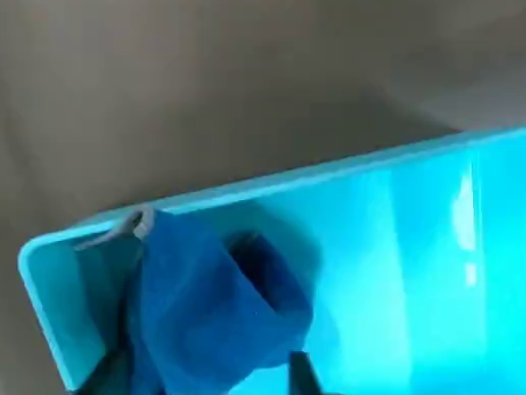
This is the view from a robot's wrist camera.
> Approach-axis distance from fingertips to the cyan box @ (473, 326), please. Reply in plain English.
Approximately 18.0 centimeters.
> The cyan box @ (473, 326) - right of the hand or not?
yes
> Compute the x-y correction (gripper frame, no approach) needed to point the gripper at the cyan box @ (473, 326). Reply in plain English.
Go 21.4 centimeters to the right and 4.7 centimeters down.
